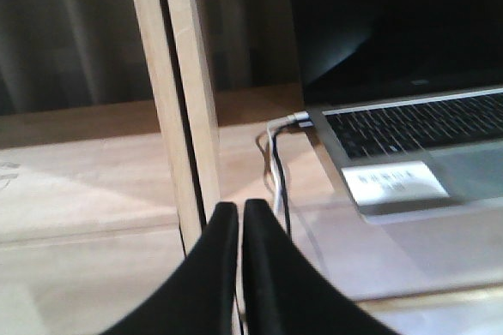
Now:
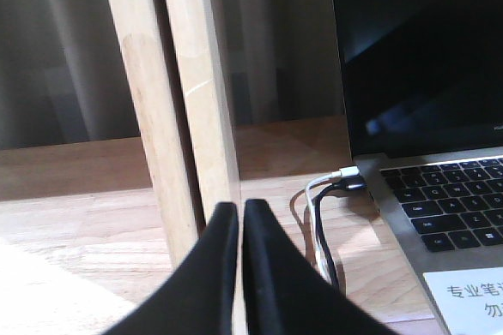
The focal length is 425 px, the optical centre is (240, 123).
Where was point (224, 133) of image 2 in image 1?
[202, 66]
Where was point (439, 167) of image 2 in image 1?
[368, 111]
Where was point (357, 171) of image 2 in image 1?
[307, 115]
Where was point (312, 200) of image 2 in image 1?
[271, 134]
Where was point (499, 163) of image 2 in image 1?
[413, 107]
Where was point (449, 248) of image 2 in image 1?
[364, 156]
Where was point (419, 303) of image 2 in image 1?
[339, 191]
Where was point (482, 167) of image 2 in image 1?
[400, 110]
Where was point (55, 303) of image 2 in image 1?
[82, 202]
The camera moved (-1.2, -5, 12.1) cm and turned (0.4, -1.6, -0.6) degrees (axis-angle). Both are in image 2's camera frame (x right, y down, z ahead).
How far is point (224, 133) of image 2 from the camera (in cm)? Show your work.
Match in image 1: (202, 66)
Lens distortion: small
With the camera's turn undone = (202, 66) rotated by (-0.4, 1.6, 0.6) degrees = (215, 69)
Shift in y = 69 - 133 = -64 px
Pixels from centre = 69 - 123 = -54 px
Depth = (focal length · move down - pixels from centre · move ahead) / shift = (425 · (-5) - (-54) · 12.1) / (-64) = (-2125 - (-653.4)) / (-64) = -1471.6 / (-64) = 23.0 cm
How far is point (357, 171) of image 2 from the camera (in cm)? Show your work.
Match in image 1: (307, 115)
Lens distortion: small
With the camera's turn undone = (307, 115) rotated by (-0.4, 1.6, 0.6) degrees = (319, 119)
Shift in y = 119 - 171 = -52 px
Pixels from centre = 119 - 123 = -4 px
Depth = (focal length · move down - pixels from centre · move ahead) / shift = (425 · (-5) - (-4) · 12.1) / (-52) = (-2125 - (-48.4)) / (-52) = -2076.6 / (-52) = 39.9 cm
